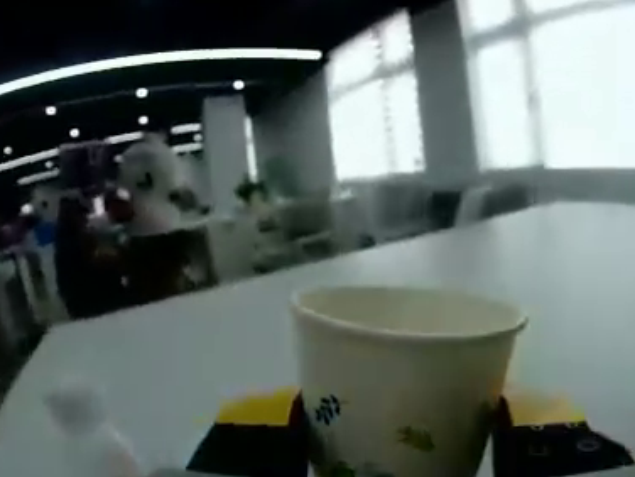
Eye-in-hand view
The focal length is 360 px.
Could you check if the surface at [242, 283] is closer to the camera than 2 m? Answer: yes
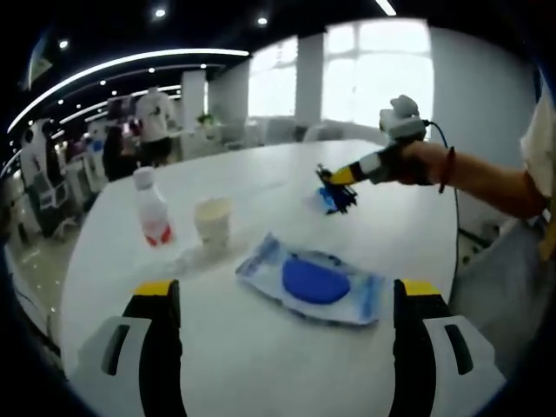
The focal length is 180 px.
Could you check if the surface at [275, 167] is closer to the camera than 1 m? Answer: yes
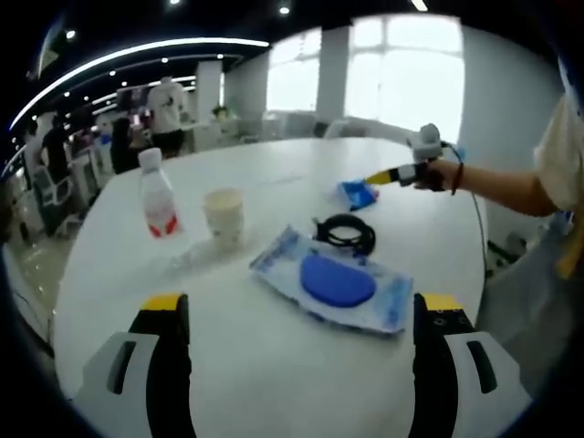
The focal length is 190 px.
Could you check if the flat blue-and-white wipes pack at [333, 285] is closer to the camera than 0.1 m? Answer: no
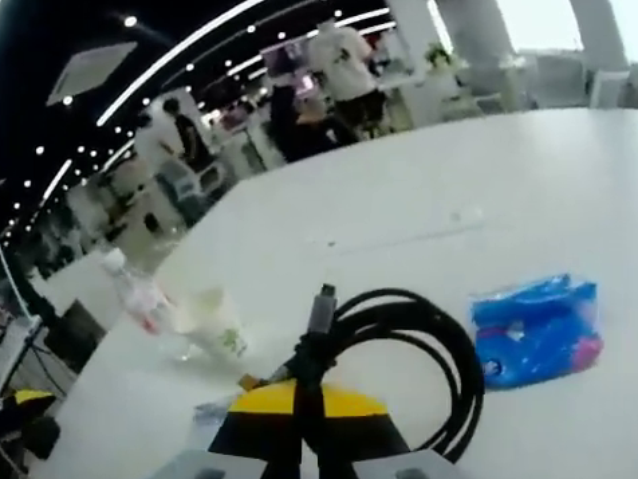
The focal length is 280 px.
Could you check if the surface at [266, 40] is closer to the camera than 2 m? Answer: no
